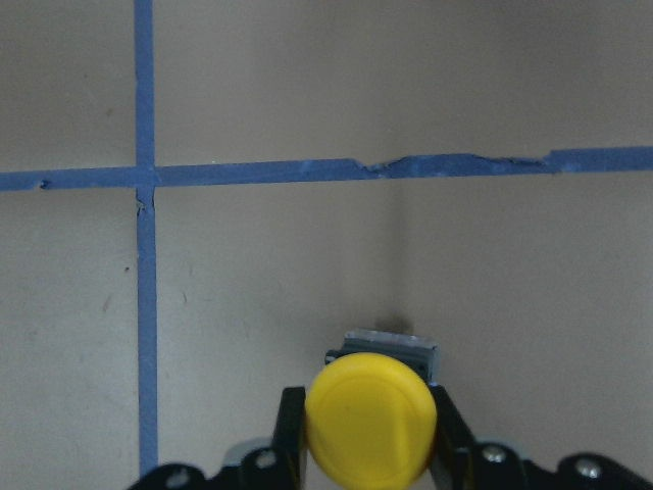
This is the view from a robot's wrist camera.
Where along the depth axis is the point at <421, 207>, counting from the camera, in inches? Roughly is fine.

8 in from the camera.

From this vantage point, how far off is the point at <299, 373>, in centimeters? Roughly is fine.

22 cm or so.

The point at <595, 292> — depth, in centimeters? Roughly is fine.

That's 20 cm.

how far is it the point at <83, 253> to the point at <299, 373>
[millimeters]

approx 127 mm

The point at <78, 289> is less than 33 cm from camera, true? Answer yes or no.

yes

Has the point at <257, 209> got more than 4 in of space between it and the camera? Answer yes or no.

yes

